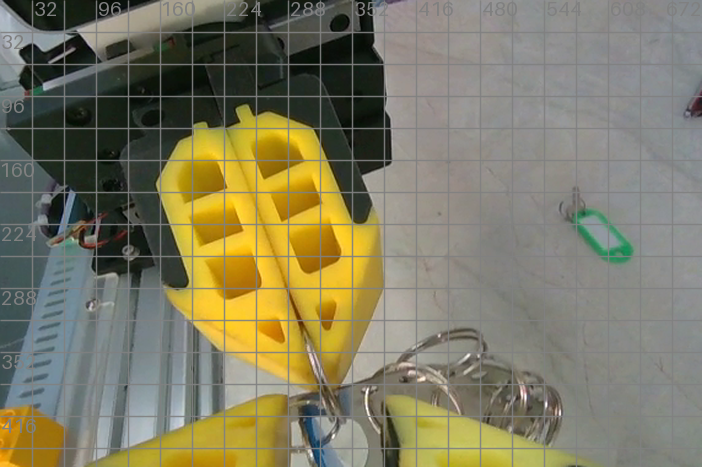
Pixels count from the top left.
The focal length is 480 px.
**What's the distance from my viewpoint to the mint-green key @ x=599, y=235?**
Approximately 33.2 cm.

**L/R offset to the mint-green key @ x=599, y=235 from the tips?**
Right by 18.5 cm.

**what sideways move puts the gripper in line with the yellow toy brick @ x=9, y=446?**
Left by 17.6 cm.

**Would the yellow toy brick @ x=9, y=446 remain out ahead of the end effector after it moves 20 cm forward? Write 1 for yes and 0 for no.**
0

